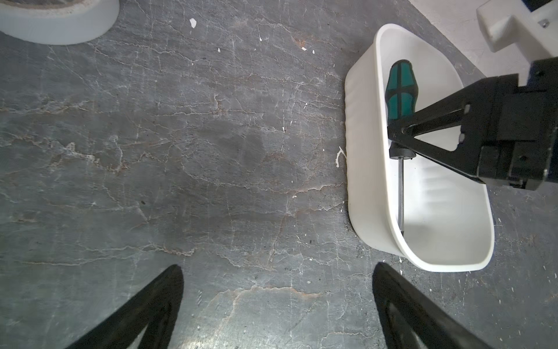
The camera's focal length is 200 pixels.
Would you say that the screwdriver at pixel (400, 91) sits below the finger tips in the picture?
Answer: no
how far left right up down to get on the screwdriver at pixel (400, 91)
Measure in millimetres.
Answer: right 131 and up 64
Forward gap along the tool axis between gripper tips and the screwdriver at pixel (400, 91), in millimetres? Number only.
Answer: 155
